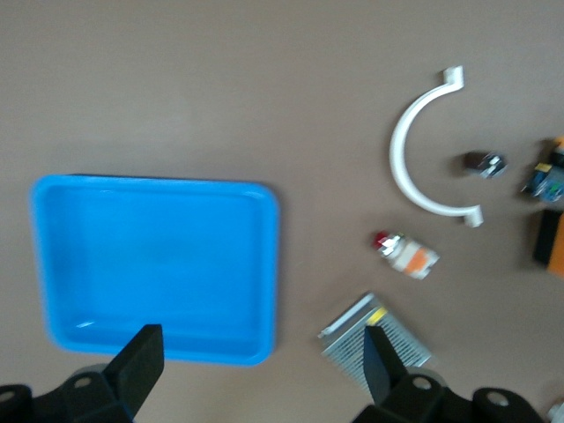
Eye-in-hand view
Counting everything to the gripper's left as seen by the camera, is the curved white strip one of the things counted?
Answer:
no
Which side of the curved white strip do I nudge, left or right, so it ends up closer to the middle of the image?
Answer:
right
